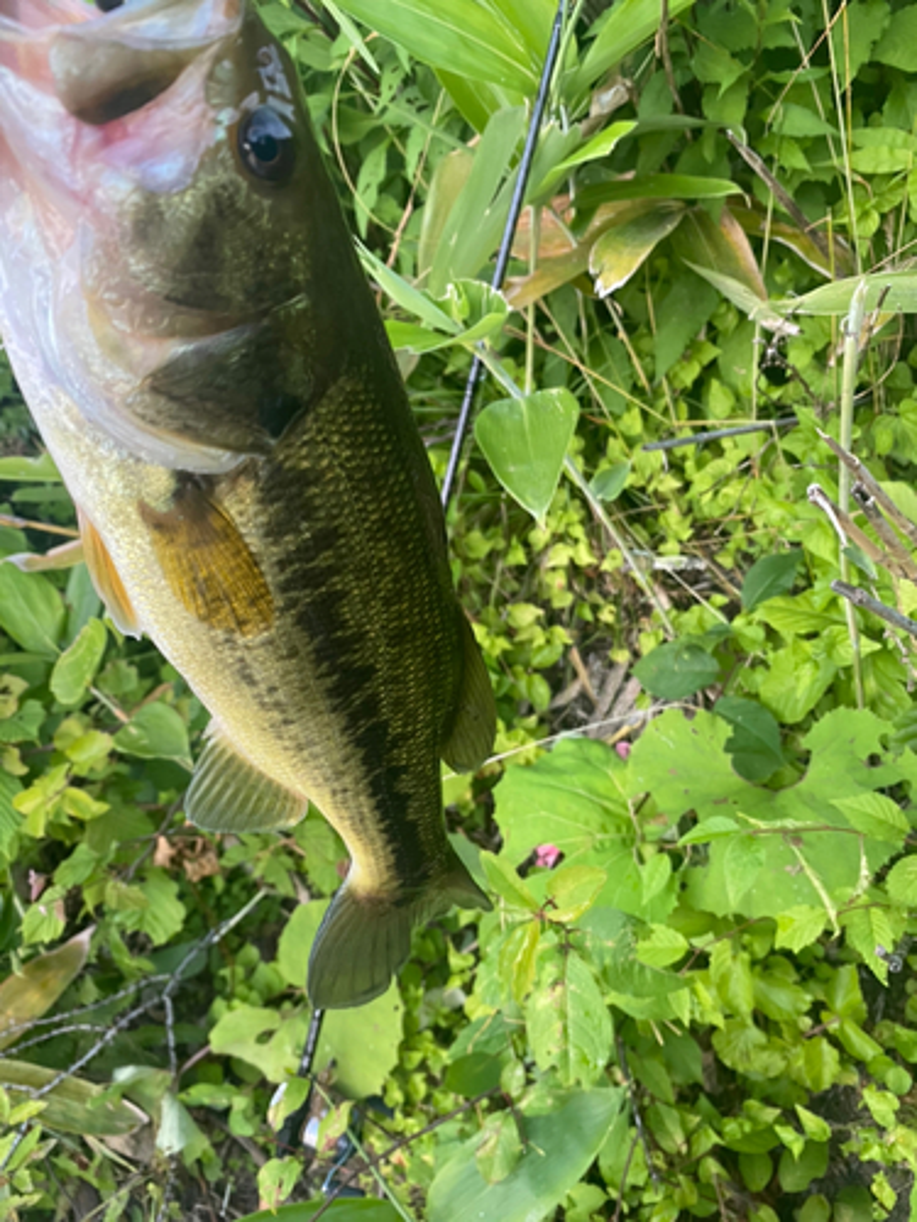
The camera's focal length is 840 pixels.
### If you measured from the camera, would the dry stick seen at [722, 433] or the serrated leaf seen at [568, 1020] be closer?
serrated leaf

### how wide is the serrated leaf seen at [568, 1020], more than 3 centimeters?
yes

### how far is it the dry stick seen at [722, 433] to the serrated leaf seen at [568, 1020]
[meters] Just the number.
0.474

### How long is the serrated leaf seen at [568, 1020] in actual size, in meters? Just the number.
0.077

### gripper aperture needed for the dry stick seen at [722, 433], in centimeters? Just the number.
0.8

